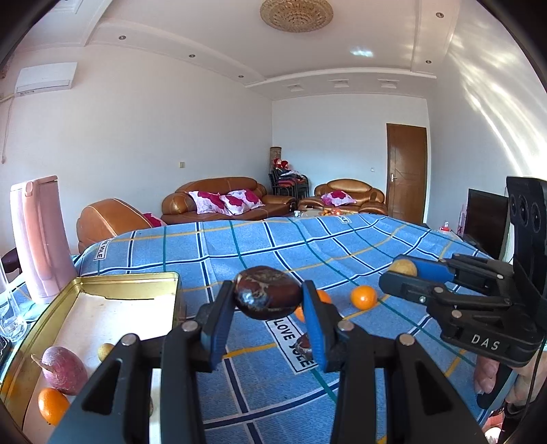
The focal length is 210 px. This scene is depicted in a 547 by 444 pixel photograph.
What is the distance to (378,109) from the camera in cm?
329.5

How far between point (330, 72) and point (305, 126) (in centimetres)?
148.4

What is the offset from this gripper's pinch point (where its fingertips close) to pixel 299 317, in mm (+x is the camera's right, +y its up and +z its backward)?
(41, -68, -110)

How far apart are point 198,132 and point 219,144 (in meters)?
0.488

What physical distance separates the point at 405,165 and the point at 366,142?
93.0 cm

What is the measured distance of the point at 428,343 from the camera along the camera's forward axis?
17.1 centimetres

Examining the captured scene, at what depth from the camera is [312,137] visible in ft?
13.481

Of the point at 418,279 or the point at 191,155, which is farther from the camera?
the point at 191,155

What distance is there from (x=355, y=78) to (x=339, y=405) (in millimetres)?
4287

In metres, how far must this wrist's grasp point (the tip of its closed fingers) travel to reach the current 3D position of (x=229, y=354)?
0.122

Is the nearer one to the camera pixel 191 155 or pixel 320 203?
pixel 191 155

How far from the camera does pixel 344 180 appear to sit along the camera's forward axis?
3.756 m

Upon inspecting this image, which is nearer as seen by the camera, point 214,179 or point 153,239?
point 153,239

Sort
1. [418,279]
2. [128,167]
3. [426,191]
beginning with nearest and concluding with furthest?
[418,279]
[128,167]
[426,191]

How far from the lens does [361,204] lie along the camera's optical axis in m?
3.394

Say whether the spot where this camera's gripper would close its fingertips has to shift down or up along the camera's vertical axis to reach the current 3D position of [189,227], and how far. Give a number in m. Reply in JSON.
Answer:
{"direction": "up", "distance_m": 0.049}

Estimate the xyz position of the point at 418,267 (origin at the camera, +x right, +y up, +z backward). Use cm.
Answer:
(12.8, -2.9, -14.1)

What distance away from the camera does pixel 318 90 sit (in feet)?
11.599

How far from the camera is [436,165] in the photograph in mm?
2904

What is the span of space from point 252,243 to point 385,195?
13.714ft

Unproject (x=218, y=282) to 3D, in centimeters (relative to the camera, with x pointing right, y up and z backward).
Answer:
(-8.2, -8.3, -33.8)

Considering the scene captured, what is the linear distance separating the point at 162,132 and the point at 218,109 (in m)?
1.220

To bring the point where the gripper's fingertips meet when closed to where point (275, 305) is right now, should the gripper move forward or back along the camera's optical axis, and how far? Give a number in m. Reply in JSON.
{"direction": "back", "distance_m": 0.028}

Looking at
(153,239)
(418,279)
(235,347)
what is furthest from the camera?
(153,239)

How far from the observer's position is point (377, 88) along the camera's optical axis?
9.774 feet

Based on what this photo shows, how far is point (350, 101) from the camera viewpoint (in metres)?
3.513

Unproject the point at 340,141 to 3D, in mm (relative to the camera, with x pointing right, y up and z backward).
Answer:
(1526, 1910, -3853)
